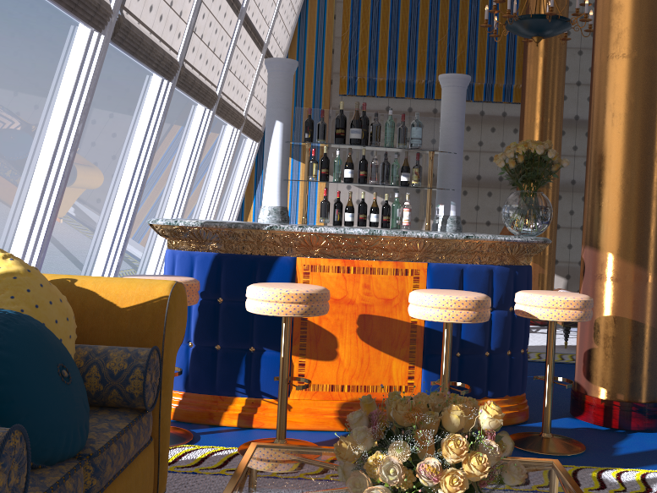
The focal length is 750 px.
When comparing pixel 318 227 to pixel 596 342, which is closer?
pixel 318 227

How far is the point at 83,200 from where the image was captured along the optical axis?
82.9 feet

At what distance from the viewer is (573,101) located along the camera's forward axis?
406 inches

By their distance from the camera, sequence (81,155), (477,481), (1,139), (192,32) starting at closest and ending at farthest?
(477,481) → (192,32) → (1,139) → (81,155)

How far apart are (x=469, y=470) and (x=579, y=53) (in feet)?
32.0

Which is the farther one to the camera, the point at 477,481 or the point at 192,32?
the point at 192,32

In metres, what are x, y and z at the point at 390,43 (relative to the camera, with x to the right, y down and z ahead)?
(0.85, -2.81, 10.30)

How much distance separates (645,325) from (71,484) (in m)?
3.28

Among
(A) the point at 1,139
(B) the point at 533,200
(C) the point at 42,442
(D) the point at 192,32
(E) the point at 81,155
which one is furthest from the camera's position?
(E) the point at 81,155

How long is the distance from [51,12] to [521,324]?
23553 mm

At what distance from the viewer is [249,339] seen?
12.9 feet

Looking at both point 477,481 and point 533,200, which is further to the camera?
point 533,200

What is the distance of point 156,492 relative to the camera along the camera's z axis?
270 cm

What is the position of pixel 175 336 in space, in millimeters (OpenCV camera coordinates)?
(-555, 325, 2758)

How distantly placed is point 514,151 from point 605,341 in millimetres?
1193

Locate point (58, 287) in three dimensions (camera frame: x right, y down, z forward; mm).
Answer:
(-971, 149, 2750)

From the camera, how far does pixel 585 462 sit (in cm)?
357

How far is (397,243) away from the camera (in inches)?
154

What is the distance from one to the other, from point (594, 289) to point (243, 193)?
22.6ft

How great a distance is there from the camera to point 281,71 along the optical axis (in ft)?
16.8

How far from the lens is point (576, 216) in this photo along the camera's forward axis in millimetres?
10357

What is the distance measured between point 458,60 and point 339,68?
166 cm

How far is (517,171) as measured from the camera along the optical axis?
13.8 ft
